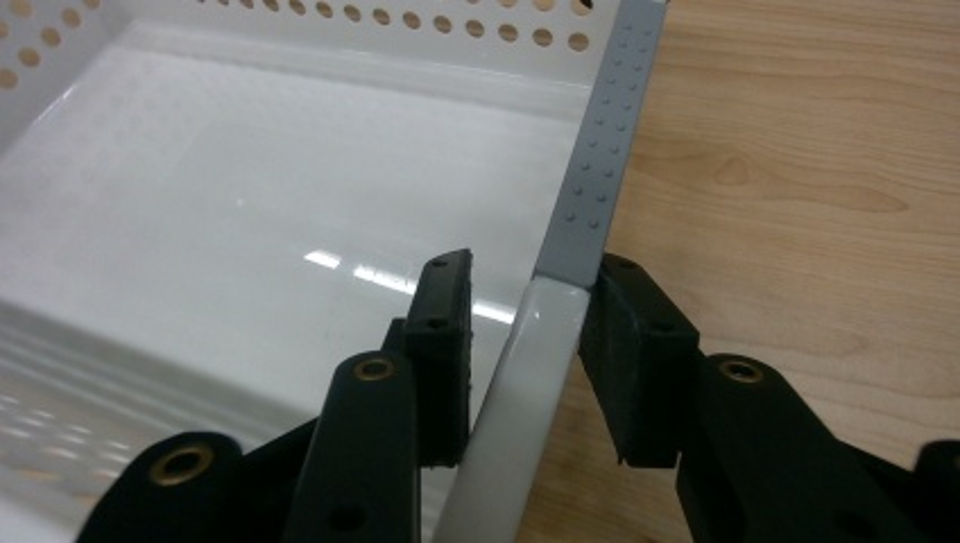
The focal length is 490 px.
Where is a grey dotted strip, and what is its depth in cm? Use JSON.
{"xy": [571, 252], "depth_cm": 9.0}
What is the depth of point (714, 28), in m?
0.23
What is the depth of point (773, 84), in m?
0.21
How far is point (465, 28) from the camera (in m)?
0.21
